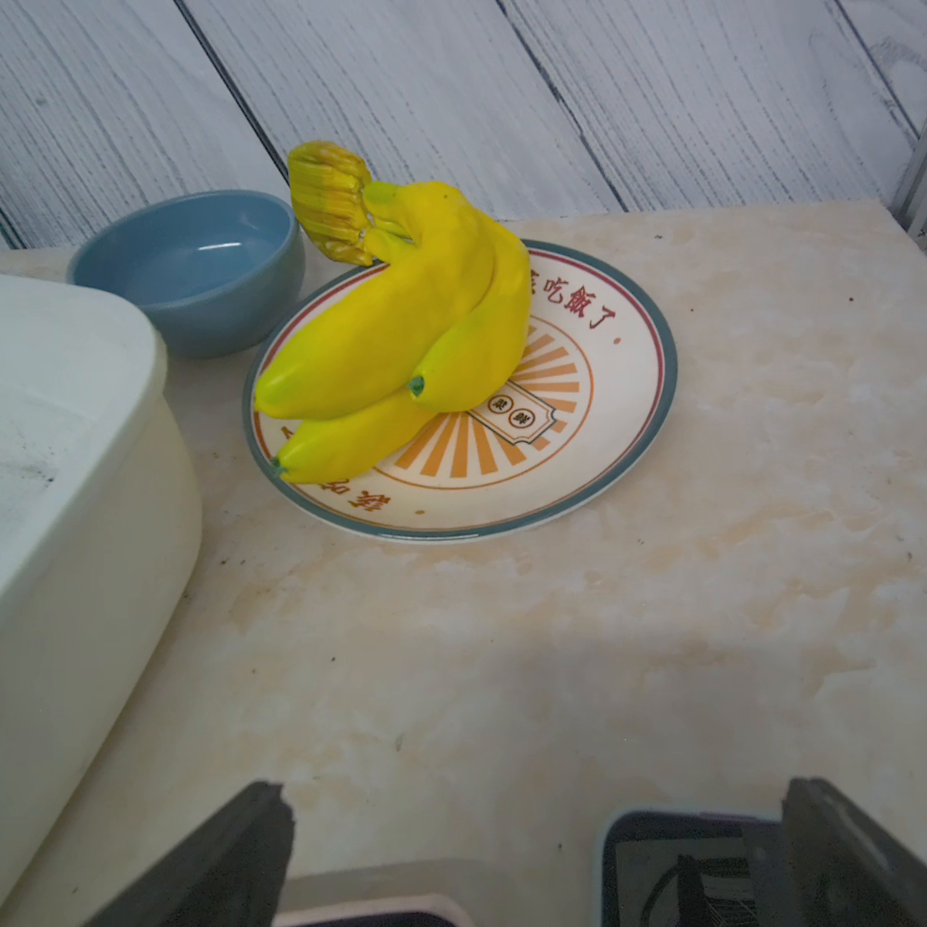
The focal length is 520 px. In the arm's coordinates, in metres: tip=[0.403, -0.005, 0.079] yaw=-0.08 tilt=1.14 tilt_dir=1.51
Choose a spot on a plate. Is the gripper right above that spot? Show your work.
Plate: pixel (634, 417)
Going straight down, the gripper lands at: (550, 836)
Error right in the picture ~ 0.037 m
Error up in the picture ~ 0.142 m
Picture right, in the arm's axes = (cos(yaw), sin(yaw)) = (cos(-0.08), sin(-0.08)) = (0.997, -0.080)
Picture up, in the arm's axes = (-sin(yaw), cos(yaw)) = (0.080, 0.997)
Move = error right * picture right + error up * picture up = 0.037 * (0.997, -0.080) + 0.142 * (0.080, 0.997) = (0.048, 0.139) m
New position = tip + move = (0.403, -0.005) + (0.048, 0.139) = (0.451, 0.134) m
Length of the move = sqrt(0.048**2 + 0.139**2) = 0.147 m
Lined up (within 0.02 m)? 0.147 >= 0.02, so no
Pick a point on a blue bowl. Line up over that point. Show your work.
Blue bowl: pixel (191, 266)
Going straight down, the gripper lands at: (550, 836)
Error right in the picture ~ -0.220 m
Error up in the picture ~ 0.277 m
Picture right, in the arm's axes = (cos(yaw), sin(yaw)) = (cos(-0.08), sin(-0.08)) = (0.997, -0.080)
Picture up, in the arm's axes = (-sin(yaw), cos(yaw)) = (0.080, 0.997)
Move = error right * picture right + error up * picture up = -0.220 * (0.997, -0.080) + 0.277 * (0.080, 0.997) = (-0.197, 0.294) m
New position = tip + move = (0.403, -0.005) + (-0.197, 0.294) = (0.206, 0.289) m
Length of the move = sqrt((-0.197)**2 + 0.294**2) = 0.354 m
Lined up to begin with (within 0.02 m)? 0.354 >= 0.02, so no
